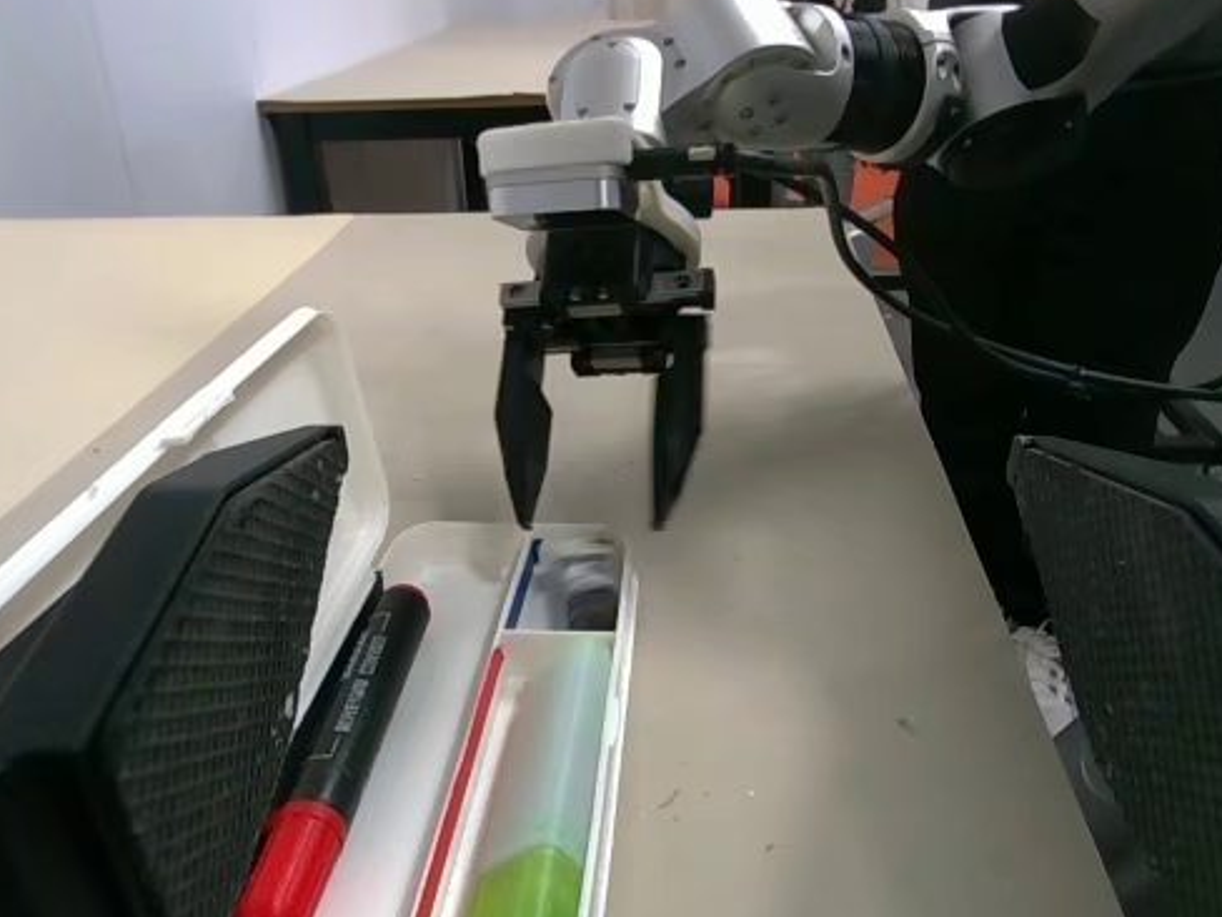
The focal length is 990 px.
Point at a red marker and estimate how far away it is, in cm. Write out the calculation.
Pixel: (304, 840)
Edges: (307, 761), (365, 784)
Span in the image = √((365 - 307)² + (784 - 761)²) = 62 px
Physical span ≈ 1.6 cm
Depth = focal length × physical span / span in the image = 990 × 1.6 / 62 = 25.5 cm
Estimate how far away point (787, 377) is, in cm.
49.0
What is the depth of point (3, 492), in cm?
43.1
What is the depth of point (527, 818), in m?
0.243
